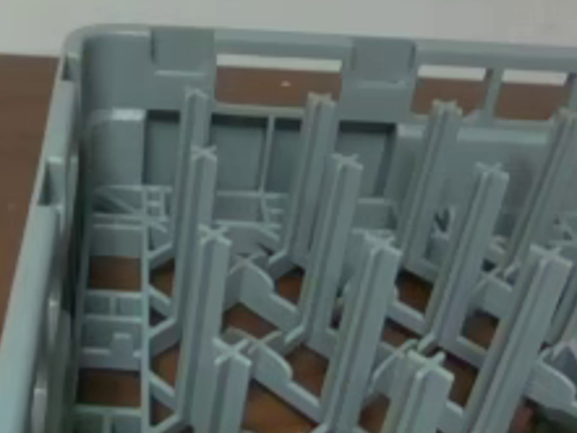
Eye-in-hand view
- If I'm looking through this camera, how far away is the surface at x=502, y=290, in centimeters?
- About 39.0cm
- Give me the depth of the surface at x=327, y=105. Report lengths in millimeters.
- About 384mm
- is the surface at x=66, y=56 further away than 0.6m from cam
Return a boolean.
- False
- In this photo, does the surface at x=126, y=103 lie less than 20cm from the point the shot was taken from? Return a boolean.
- False
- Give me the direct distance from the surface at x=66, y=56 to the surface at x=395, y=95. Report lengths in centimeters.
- About 15.8cm
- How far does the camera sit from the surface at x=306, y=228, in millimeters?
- About 404mm
